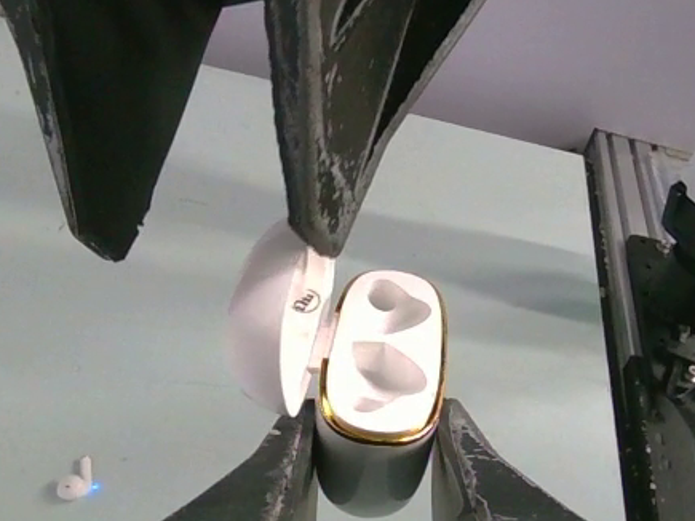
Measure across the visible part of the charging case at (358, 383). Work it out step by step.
True size ≈ 4.2 cm
Opposite edges: (226, 331), (439, 416)
Size in pixels = √((439 − 226)² + (416 − 331)²) = 229 px
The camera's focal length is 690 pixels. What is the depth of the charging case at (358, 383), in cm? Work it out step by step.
Distance from the camera = focal length × true size / size in pixels = 690 × 4.2 / 229 = 12.7 cm
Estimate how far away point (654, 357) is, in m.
0.59
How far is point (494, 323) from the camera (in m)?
0.60
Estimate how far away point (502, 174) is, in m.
0.76
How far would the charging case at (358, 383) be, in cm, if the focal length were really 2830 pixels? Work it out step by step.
Distance from the camera = focal length × true size / size in pixels = 2830 × 4.2 / 229 = 51.9 cm
